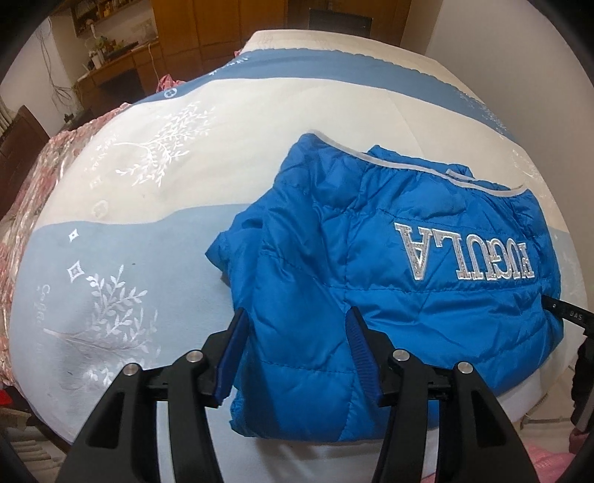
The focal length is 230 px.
Query: Please identify which of the spot at 391,111 and the spot at 436,279 is nearest the camera.
Result: The spot at 436,279.
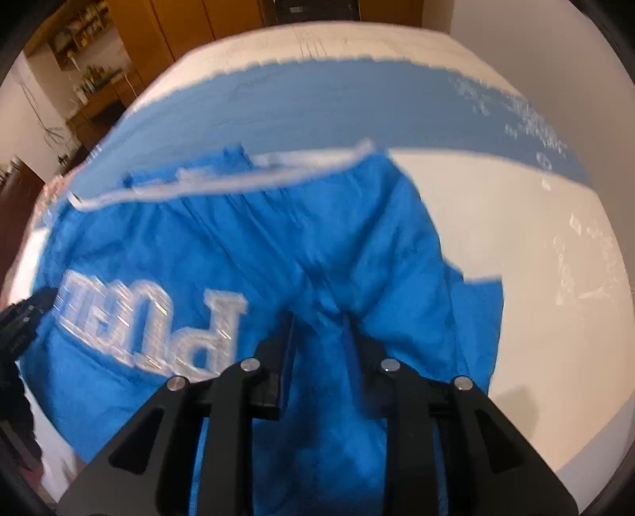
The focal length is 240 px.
Query: Please identify which of the spot at 236,244 and the spot at 485,197 is nearest the camera.
Result: The spot at 236,244.
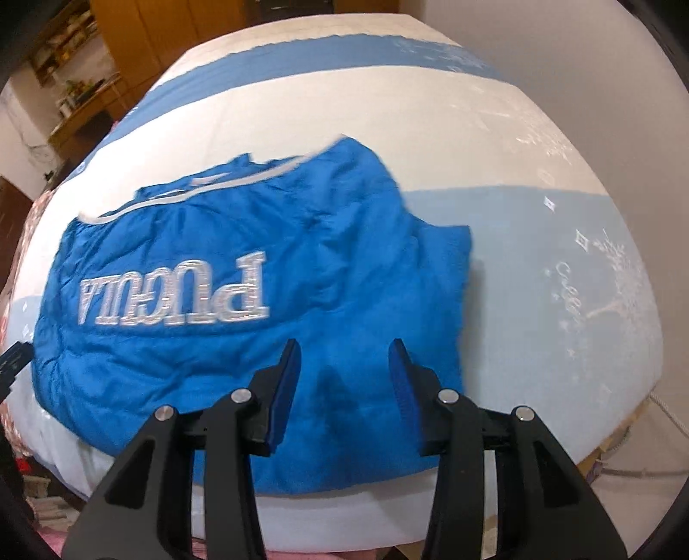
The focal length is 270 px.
Query: Please identify which of the spot at 366,408 and the spot at 199,286 is nearest the camera.
Result: The spot at 366,408.
